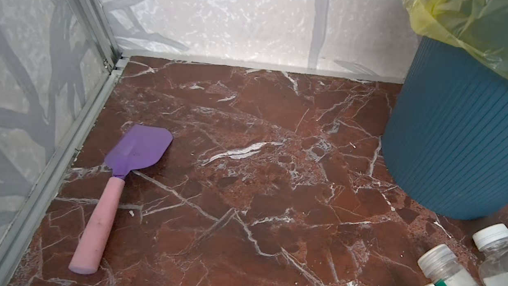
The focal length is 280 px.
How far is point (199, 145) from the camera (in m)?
0.410
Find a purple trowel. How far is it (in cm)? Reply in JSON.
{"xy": [145, 142], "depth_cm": 38.5}
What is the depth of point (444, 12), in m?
0.248
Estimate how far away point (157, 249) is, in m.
0.324
